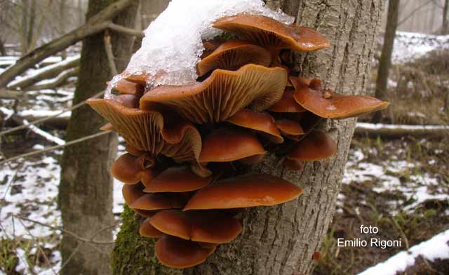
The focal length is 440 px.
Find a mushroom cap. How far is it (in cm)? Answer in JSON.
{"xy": [222, 93], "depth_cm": 20.5}
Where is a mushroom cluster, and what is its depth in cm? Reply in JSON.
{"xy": [221, 136], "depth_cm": 21.4}
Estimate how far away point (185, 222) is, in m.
0.22
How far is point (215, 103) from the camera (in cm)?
21.1
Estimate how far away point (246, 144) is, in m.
0.21
